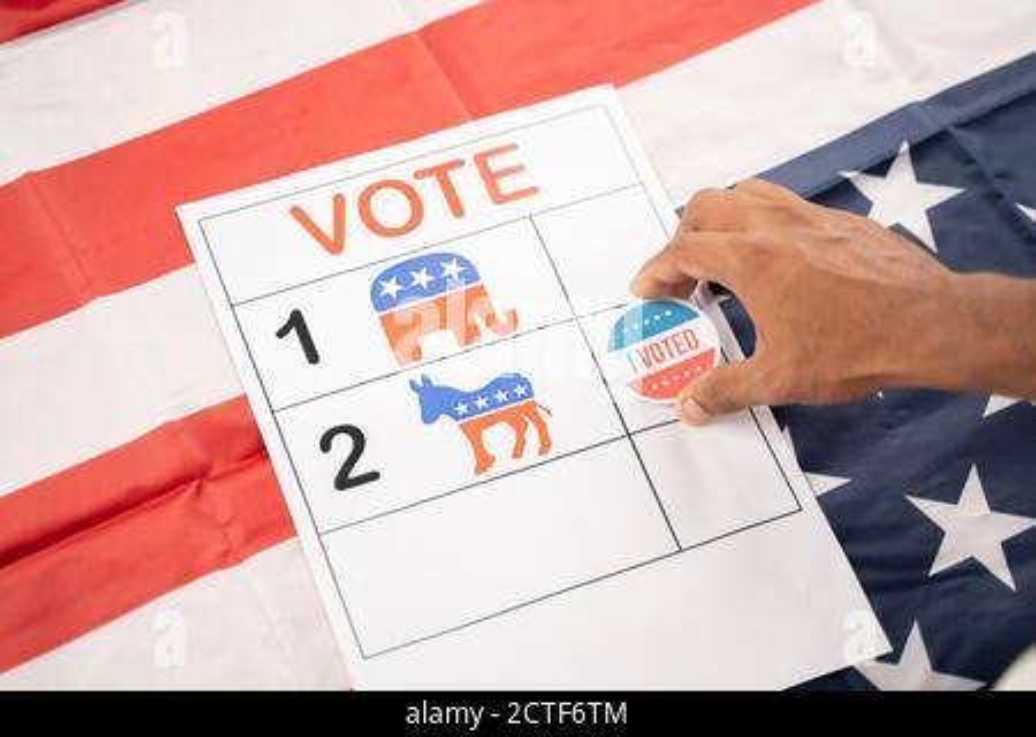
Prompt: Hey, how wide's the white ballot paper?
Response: About 0.229 metres.

